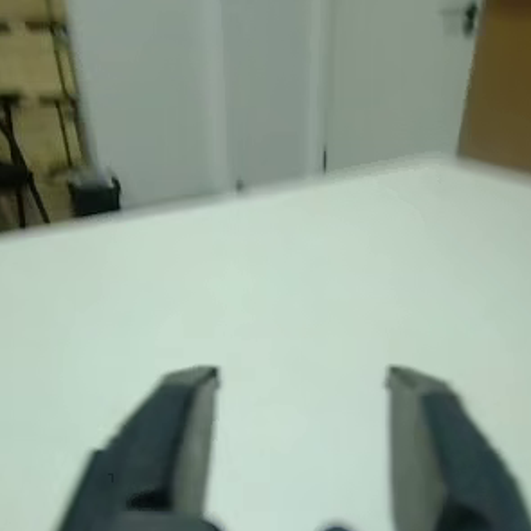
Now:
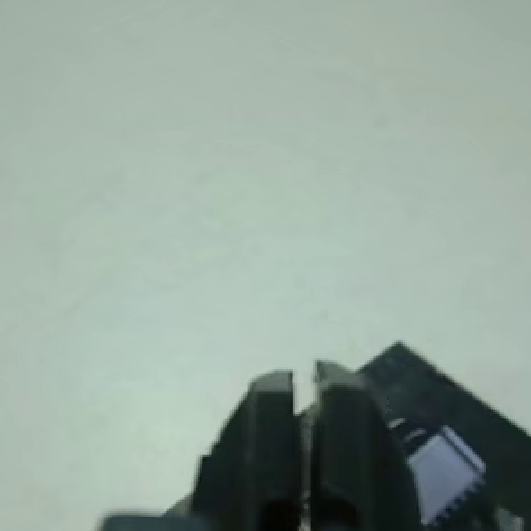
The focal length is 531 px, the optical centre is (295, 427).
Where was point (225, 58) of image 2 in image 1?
[278, 383]
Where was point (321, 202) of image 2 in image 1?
[348, 495]
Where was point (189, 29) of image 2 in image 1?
[252, 359]
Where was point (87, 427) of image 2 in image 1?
out of view
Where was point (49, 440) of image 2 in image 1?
out of view
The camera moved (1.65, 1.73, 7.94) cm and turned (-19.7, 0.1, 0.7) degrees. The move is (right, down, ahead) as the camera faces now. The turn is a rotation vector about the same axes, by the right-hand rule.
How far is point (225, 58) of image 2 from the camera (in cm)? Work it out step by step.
In image 1: (278, 383)
Lens distortion: small
With the camera's turn undone = (278, 383) rotated by (19.7, -0.1, -0.7) degrees = (274, 186)
Disparity in y = 186 - 58 = 128 px
Pixels from centre = 186 - 427 = -241 px
Depth = (focal length * move down - pixels from centre * move ahead) / disparity = (531 * 1.73 - (-241) * 7.94) / 128 = (918.63 - (-1913.54)) / 128 = 2832.17 / 128 = 22.1 cm
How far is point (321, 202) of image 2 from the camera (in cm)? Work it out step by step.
In image 1: (348, 495)
Lens distortion: small
With the camera's turn undone = (348, 495) rotated by (19.7, -0.1, -0.7) degrees = (348, 310)
Disparity in y = 310 - 202 = 108 px
Pixels from centre = 310 - 427 = -117 px
Depth = (focal length * move down - pixels from centre * move ahead) / disparity = (531 * 1.73 - (-117) * 7.94) / 108 = (918.63 - (-928.98)) / 108 = 1847.61 / 108 = 17.1 cm
